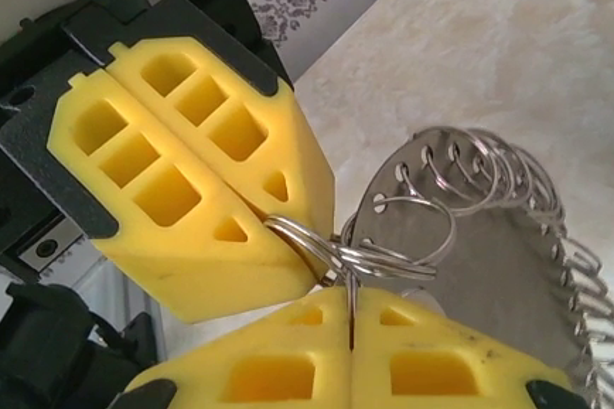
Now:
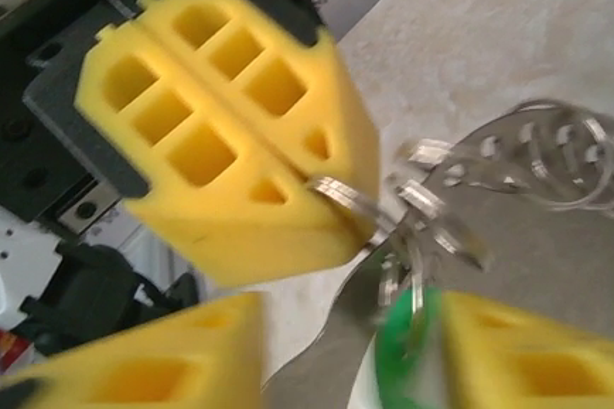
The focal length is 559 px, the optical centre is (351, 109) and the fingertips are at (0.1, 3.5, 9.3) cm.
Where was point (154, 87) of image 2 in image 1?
[124, 132]
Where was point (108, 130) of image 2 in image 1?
[78, 173]
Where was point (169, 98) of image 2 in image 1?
[137, 142]
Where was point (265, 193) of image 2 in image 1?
[227, 232]
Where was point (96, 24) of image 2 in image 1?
[68, 71]
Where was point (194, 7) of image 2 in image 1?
[162, 57]
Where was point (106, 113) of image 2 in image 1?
[77, 157]
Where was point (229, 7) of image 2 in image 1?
[195, 58]
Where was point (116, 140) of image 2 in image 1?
[86, 183]
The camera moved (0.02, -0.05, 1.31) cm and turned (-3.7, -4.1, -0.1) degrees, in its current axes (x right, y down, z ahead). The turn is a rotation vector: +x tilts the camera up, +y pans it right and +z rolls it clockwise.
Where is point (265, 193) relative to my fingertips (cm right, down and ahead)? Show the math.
Match in image 1: (227, 232)
Lens distortion: small
Without the rotation = (227, 232) rotated by (3.7, 4.1, 0.1) degrees = (269, 193)
Shift in x = 269 - 265 = 4 px, too small to triangulate
Depth ≈ 10.0 cm
Right of the camera = (x - centre x) · depth / focal length = (265 - 351) · 10.0 / 559 = -1.5 cm
Down from the camera = (y - centre y) · depth / focal length = (193 - 109) · 10.0 / 559 = 1.5 cm
Offset = (right, down, depth) - fingertips = (-1.5, 1.5, 10.0) - (0.1, 3.5, 9.3) = (-1.6, -2.0, 0.7) cm
If I closed now, would that point be between the fingertips? maybe
